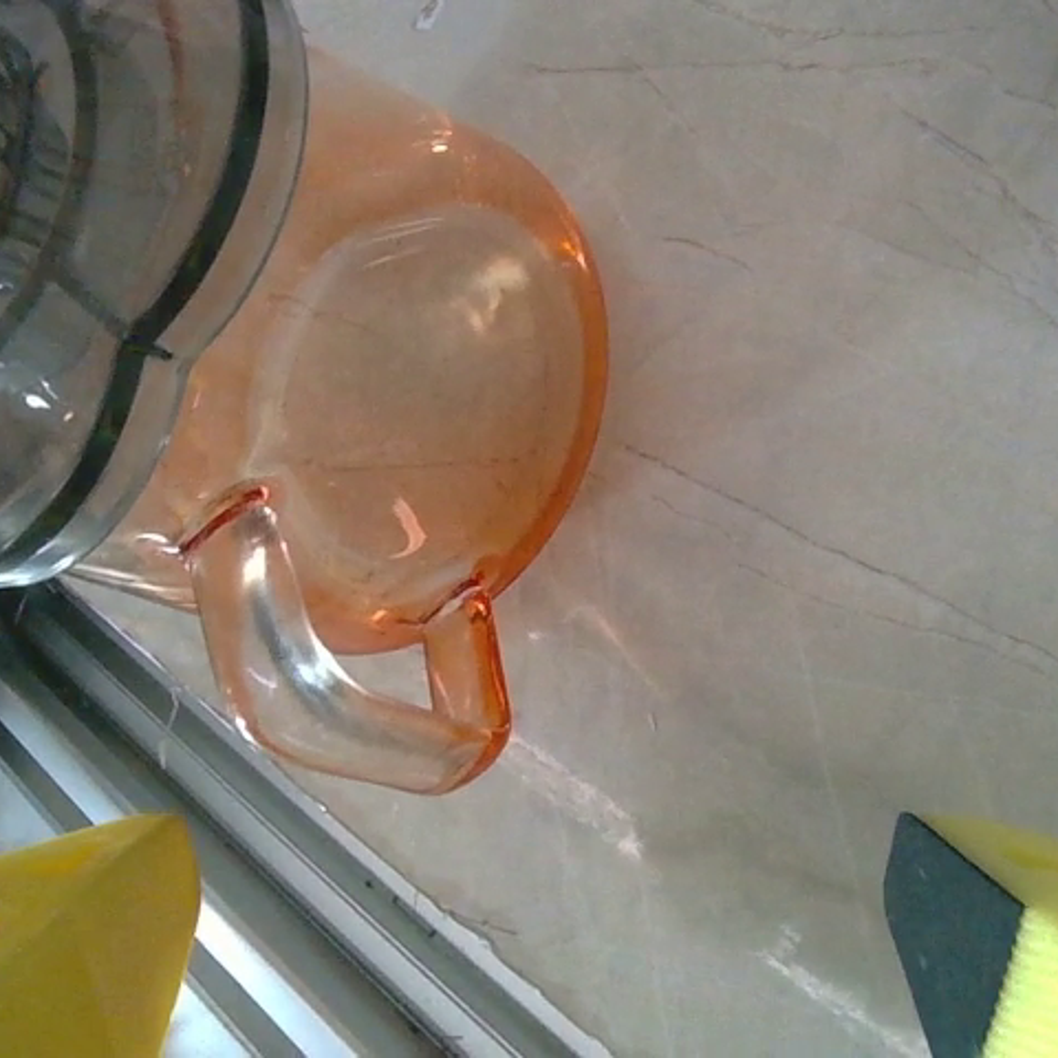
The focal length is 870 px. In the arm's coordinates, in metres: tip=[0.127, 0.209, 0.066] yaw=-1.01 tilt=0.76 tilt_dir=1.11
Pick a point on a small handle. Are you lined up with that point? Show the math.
Small handle: at (292, 695)
Spot straight below the gripper: (698, 795)
Offset right in the picture ≈ -0.024 m
Offset up in the picture ≈ 0.018 m
Picture right, in the arm's axes = (cos(yaw), sin(yaw)) = (cos(-1.01), sin(-1.01)) = (0.532, -0.847)
Picture up, in the arm's axes = (-sin(yaw), cos(yaw)) = (0.847, 0.532)
Move = offset right × picture right + offset up × picture up = -0.024 × (0.532, -0.847) + 0.018 × (0.847, 0.532) = (0.002, 0.030) m
New position = tip + move = (0.127, 0.209) + (0.002, 0.030) = (0.129, 0.239) m
Length of the move = √(0.002² + 0.030²) = 0.030 m
Lined up (within 0.02 m)? 0.030 ≥ 0.02, so no
